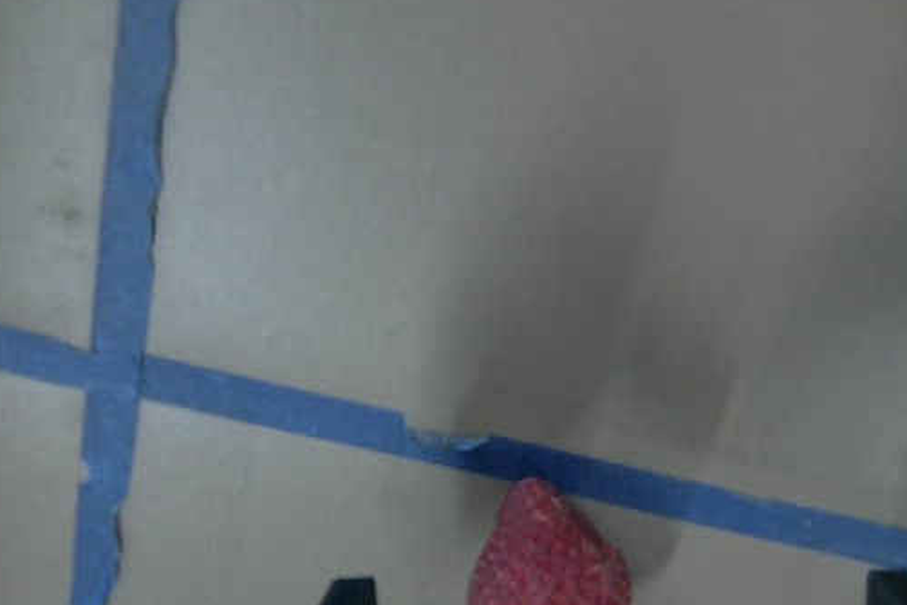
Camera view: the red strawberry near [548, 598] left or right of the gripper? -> left
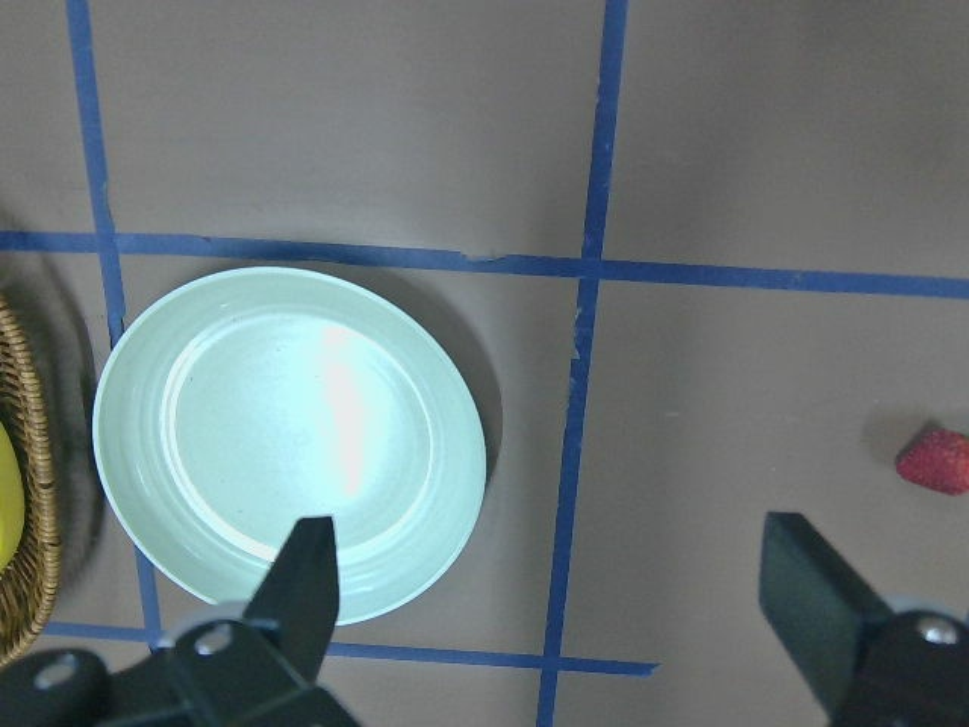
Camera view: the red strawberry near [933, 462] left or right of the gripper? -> right
